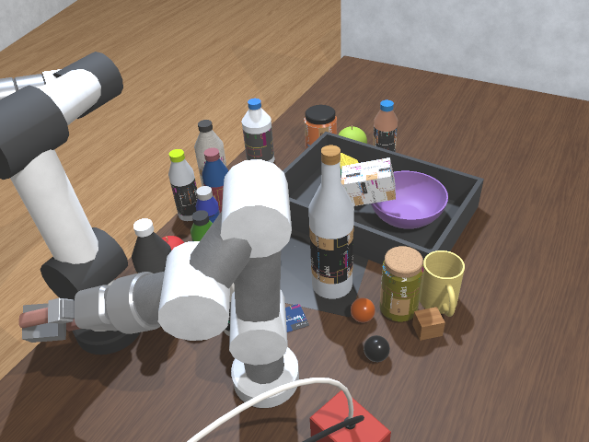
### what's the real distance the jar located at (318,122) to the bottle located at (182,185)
approximately 365 mm

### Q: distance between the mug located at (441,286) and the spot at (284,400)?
approximately 322 mm

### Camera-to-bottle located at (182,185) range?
approximately 1159 mm

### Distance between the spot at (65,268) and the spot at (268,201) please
approximately 396 mm

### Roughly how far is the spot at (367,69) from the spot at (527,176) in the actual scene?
approximately 646 mm

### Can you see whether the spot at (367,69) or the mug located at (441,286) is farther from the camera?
the spot at (367,69)

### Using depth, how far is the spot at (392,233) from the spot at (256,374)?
approximately 449 mm

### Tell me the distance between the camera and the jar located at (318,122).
approximately 1319 mm

